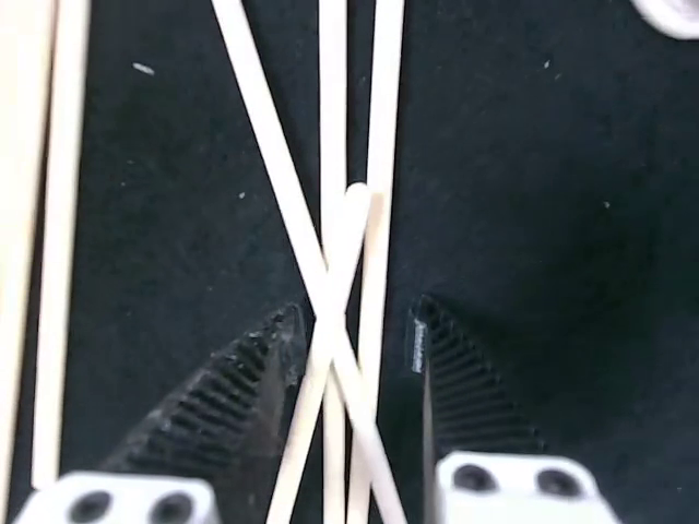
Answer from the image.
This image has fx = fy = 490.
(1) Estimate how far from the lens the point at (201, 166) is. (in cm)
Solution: About 11.5cm.
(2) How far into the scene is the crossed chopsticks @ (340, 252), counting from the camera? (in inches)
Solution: About 4.7in.
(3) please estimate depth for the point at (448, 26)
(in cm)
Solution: About 11.1cm.
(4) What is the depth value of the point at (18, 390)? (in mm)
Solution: About 125mm.
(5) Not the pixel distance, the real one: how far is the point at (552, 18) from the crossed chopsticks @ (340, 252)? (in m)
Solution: About 0.071m.
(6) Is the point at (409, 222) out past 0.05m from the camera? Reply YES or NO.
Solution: YES.
